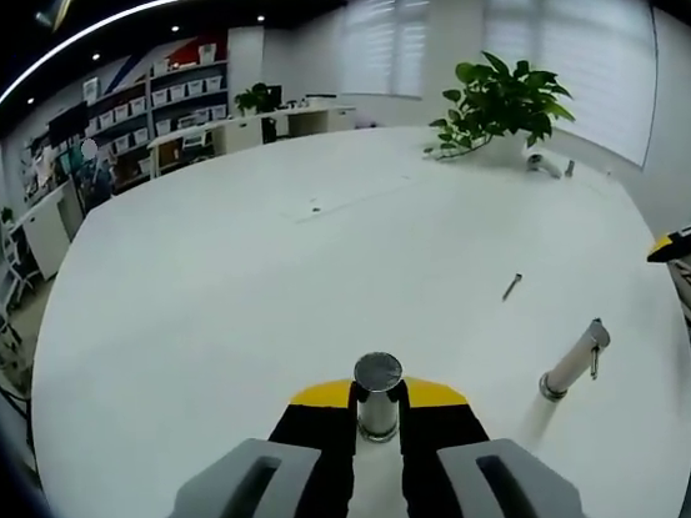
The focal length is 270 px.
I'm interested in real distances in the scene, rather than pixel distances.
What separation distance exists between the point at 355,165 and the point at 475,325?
0.468m

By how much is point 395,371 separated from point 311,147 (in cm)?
75.1

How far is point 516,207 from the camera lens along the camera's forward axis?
401 mm

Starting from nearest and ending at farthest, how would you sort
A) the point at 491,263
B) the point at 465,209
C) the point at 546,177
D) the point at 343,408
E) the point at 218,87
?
the point at 343,408
the point at 491,263
the point at 465,209
the point at 546,177
the point at 218,87

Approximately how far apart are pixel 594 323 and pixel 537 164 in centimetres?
82.5

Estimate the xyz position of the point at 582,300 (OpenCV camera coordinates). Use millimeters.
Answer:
(265, 46, 206)

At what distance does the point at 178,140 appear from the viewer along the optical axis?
3.394 metres

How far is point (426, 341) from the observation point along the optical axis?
0.188 meters

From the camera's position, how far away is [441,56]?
213.0 cm

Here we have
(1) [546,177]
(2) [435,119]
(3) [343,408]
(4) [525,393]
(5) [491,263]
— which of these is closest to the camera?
(3) [343,408]

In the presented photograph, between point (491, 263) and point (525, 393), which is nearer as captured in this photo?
point (525, 393)

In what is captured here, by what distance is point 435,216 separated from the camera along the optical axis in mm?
359

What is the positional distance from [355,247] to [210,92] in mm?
5018

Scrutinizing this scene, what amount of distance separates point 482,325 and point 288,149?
0.728m

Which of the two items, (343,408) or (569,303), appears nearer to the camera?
(343,408)

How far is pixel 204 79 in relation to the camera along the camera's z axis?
3.345 m

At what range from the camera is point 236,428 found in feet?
0.436

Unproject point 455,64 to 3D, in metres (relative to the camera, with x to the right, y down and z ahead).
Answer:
(1.082, -2.074, 2.053)

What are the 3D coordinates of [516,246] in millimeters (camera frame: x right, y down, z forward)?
(223, -18, 296)

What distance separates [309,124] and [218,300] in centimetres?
348.5

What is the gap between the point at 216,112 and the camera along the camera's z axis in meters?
3.833

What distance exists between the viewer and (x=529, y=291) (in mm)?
226

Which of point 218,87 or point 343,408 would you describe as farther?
point 218,87
